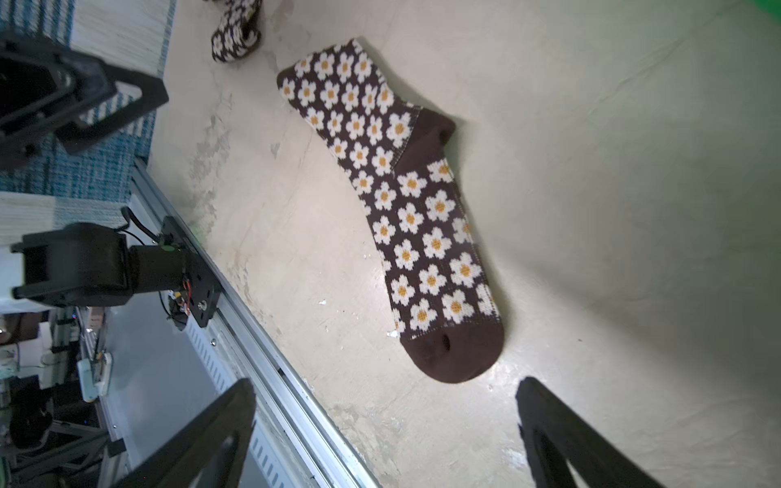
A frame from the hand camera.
[request] 0.4 m forward along the gripper axis — would that still leave it short of the flower sock at pixel 383,136? Return a boolean.
[reply] false
[request] How should the TCP move vertically in its camera image, up or down, to point straight at the flower sock at pixel 383,136? Tell me briefly.
[reply] The gripper should go up.
[request] How far must the arm move sideways so the gripper is aligned with the flower sock at pixel 383,136? Tell me briefly.
[reply] Should be 0.003 m left.
